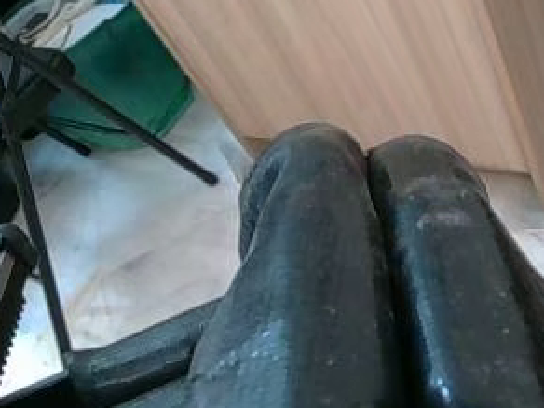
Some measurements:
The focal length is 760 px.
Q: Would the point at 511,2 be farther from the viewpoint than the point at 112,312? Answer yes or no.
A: No.
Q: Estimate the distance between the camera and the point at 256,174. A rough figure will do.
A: About 9 cm.
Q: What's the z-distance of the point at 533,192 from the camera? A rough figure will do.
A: I'd say 109 cm.
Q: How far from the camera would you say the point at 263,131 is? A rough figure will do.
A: 132 cm or so.
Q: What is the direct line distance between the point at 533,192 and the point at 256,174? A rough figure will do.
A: Roughly 107 cm.
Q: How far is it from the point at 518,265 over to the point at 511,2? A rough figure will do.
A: Looks like 87 cm.
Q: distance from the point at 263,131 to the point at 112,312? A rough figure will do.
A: I get 42 cm.
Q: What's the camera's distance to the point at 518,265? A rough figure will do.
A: 7 cm from the camera.
